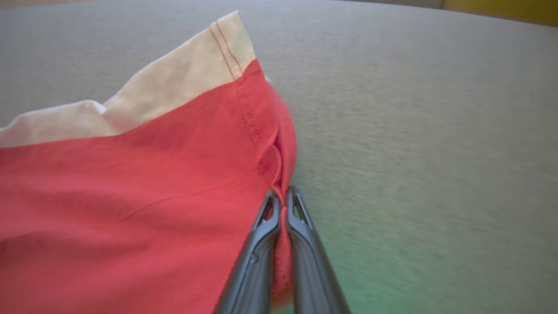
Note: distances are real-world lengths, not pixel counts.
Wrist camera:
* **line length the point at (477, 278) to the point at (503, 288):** 1.6 cm
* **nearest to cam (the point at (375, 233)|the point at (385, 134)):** The point at (375, 233)
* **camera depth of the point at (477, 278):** 12.1 cm
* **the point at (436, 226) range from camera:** 13.4 cm
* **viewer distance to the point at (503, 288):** 11.8 cm
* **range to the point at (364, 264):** 12.7 cm
